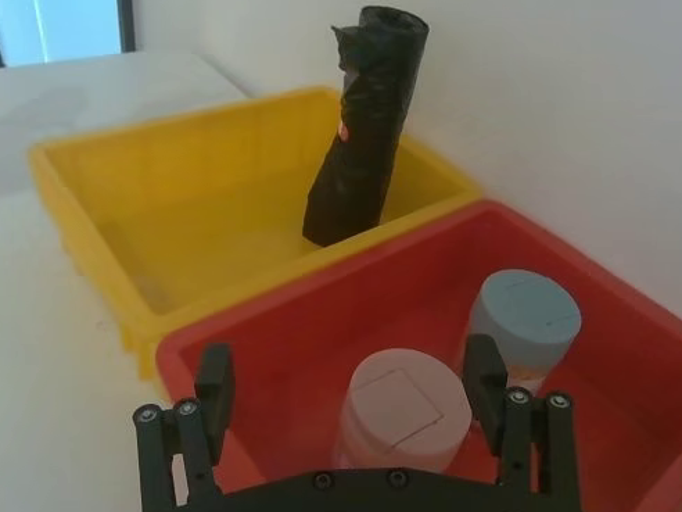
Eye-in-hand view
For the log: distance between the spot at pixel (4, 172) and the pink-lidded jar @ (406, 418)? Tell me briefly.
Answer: roughly 38.6 centimeters
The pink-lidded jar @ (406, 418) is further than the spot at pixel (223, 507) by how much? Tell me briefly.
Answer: 9.2 centimeters behind.
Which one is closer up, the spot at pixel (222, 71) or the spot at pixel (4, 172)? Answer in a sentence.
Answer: The spot at pixel (4, 172) is closest.
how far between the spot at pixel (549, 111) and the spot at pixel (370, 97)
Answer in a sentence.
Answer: The distance is about 10.3 centimeters.
